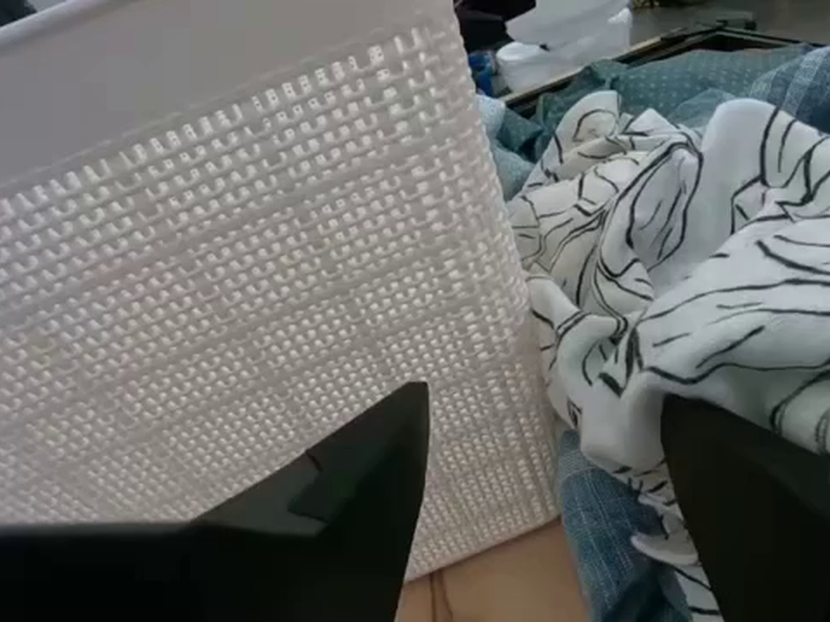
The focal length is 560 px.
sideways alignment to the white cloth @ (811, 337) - Right 4.5 cm.
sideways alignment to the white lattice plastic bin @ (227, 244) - Left 7.5 cm.
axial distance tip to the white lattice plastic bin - 3.5 cm.
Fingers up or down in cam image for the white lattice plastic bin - Up.
